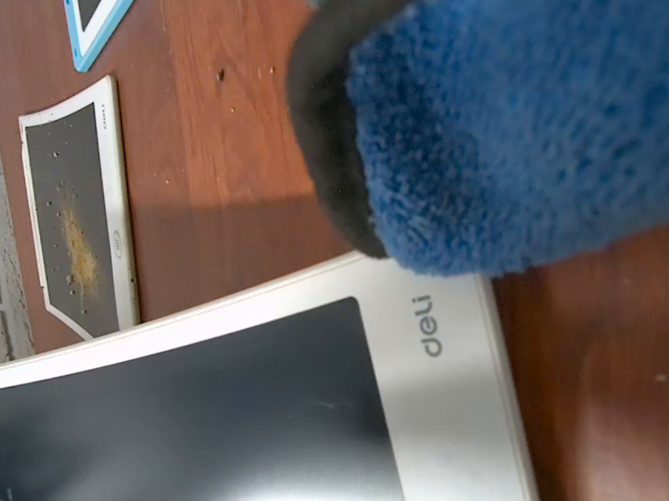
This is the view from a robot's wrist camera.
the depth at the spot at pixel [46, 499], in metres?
0.206 metres
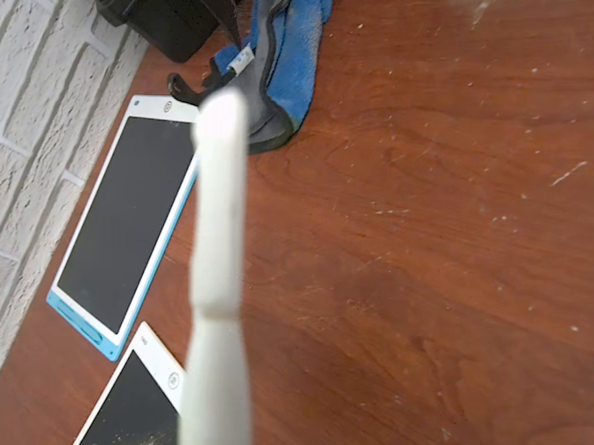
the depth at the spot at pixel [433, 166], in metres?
0.333 metres
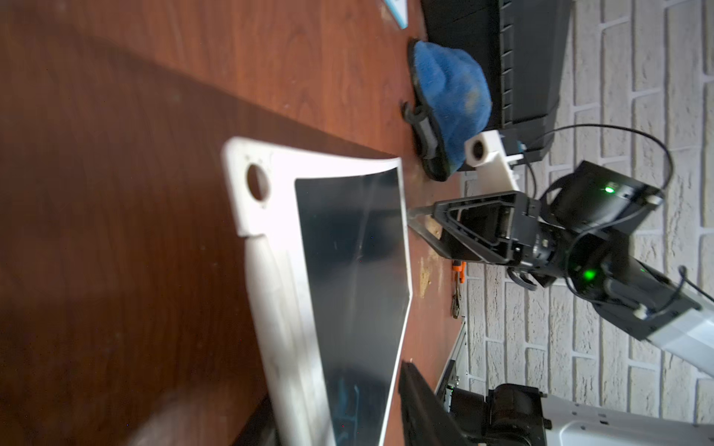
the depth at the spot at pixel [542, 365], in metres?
0.617 metres
